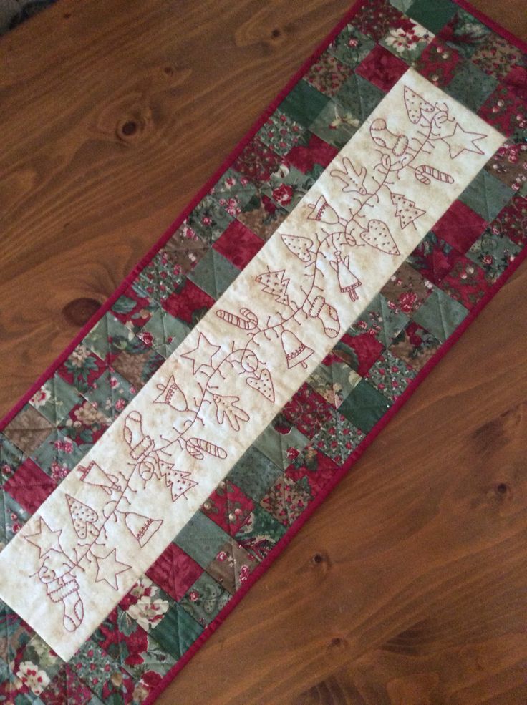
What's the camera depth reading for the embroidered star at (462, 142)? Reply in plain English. That's 108.4cm.
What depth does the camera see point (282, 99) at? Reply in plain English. 110.2cm or so.
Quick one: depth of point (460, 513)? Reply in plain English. About 104.4cm from the camera.
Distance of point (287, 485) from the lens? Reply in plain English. Point (287, 485) sits about 104.9cm away.
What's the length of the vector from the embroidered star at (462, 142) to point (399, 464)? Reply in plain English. Just about 35.0cm.
